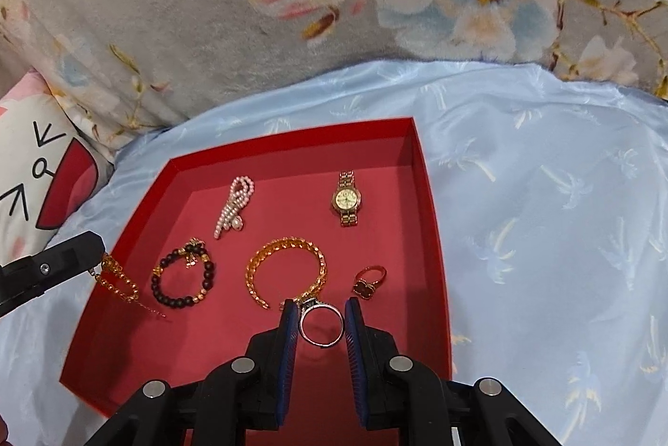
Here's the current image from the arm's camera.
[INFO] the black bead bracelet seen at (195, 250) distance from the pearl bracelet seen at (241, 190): 2.7 in
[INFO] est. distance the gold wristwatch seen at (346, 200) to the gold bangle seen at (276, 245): 2.5 in
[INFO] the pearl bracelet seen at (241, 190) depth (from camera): 10.3 in
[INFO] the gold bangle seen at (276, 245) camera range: 8.7 in
